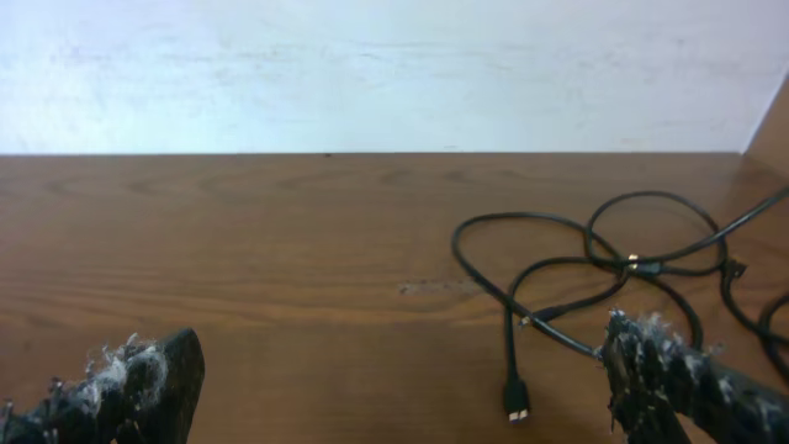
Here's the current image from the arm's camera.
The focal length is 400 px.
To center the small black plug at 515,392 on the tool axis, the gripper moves 8.3 centimeters right and 14.5 centimeters down.
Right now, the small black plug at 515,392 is 20.9 centimeters from the gripper tips.
